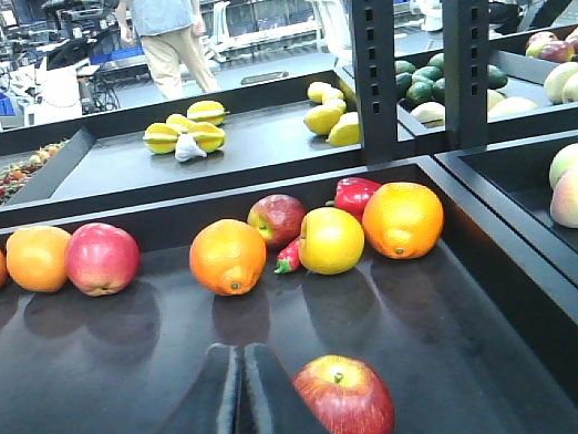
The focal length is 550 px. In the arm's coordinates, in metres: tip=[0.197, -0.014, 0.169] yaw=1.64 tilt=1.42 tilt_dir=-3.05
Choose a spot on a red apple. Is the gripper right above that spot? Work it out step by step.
Red apple: pixel (346, 393)
Where the gripper would land: below the picture
Gap right in the picture ≈ 0.049 m
Gap up in the picture ≈ 0.191 m
Picture right, in the arm's axes = (cos(yaw), sin(yaw)) = (cos(1.64), sin(1.64)) = (-0.069, 0.998)
Picture up, in the arm's axes = (-sin(yaw), cos(yaw)) = (-0.998, -0.069)
Move = gap right × picture right + gap up × picture up = 0.049 × (-0.069, 0.998) + 0.191 × (-0.998, -0.069) = (-0.194, 0.036) m
Goal = tip + move = (0.197, -0.014) + (-0.194, 0.036) = (0.003, 0.022) m
Length of the move = √((-0.194)² + 0.036²) = 0.197 m
Lined up (within 0.02 m)? 0.197 ≥ 0.02, so no
